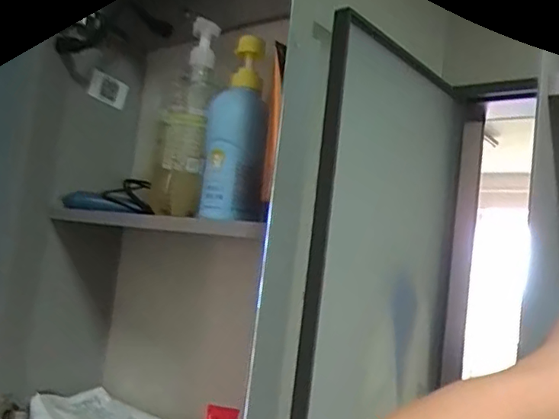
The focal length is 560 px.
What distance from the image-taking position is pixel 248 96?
0.66m

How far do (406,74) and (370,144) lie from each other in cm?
35.7

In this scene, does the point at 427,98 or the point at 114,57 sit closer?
the point at 114,57

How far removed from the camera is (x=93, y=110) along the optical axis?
1.02m

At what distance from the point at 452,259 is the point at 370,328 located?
512mm

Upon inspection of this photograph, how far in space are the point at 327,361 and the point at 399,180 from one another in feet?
1.80

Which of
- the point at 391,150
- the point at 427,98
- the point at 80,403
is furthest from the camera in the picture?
the point at 427,98

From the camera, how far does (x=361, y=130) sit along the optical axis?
1.37 meters

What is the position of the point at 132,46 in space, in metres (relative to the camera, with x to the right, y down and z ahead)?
(-0.257, -0.285, 0.978)

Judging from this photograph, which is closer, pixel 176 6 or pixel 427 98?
pixel 176 6

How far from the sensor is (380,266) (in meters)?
1.51

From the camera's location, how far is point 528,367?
25.4 cm

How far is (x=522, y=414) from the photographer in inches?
9.41

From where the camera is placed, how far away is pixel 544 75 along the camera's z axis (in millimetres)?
381

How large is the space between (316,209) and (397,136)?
38.8 centimetres

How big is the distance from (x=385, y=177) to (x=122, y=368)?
864 millimetres

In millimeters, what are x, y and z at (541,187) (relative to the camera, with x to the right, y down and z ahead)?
(184, -15, 393)

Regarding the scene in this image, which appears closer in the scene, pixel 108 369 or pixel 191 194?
pixel 191 194

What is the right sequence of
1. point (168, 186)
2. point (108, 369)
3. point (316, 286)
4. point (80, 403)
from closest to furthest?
point (168, 186), point (80, 403), point (108, 369), point (316, 286)

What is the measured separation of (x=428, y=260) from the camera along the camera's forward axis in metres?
1.71

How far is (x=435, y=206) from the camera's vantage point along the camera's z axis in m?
1.74

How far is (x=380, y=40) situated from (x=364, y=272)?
66.3cm

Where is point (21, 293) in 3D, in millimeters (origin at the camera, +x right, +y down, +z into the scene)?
(-335, 109, 725)
